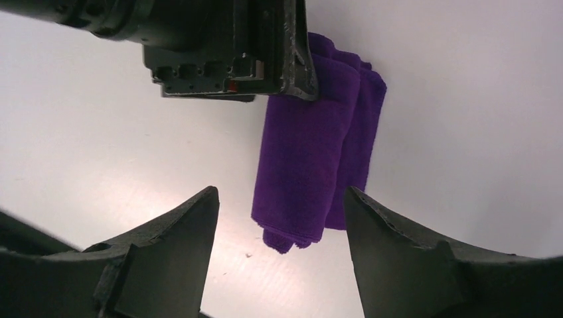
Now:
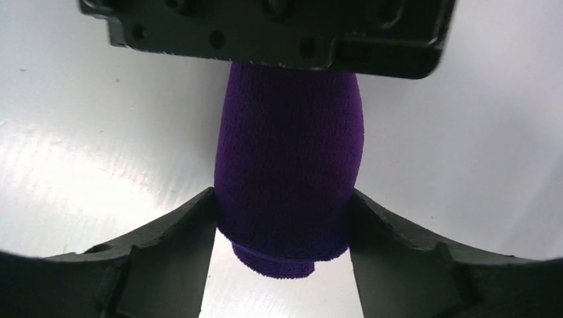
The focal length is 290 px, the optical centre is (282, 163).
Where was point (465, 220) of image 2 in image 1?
hidden
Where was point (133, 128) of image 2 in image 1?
[193, 167]
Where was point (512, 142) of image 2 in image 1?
[486, 204]
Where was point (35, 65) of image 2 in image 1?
[153, 131]
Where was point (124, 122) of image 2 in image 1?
[189, 163]
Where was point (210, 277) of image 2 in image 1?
[225, 272]
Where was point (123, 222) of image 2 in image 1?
hidden
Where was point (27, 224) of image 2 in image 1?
[131, 214]
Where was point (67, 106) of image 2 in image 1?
[162, 152]
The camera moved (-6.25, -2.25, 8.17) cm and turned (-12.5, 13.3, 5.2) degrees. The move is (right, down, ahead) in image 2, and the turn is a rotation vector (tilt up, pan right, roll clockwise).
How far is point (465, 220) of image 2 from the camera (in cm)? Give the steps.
In image 1: hidden, so can't triangulate
Estimated depth ≈ 24.9 cm
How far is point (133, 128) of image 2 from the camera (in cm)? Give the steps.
In image 1: (193, 167)
Lens distortion: small
Corrected for the turn = (193, 167) rotated by (12.5, -13.3, -5.2) degrees = (107, 112)
Parallax in x = 107 - 133 = -26 px
Pixels from centre = 107 - 282 = -175 px
Depth = (focal length * move right - pixels from centre * move ahead) / parallax = (290 * (-6.25) - (-175) * 8.17) / (-26) = (-1812.5 - (-1429.75)) / (-26) = -382.75 / (-26) = 14.7 cm
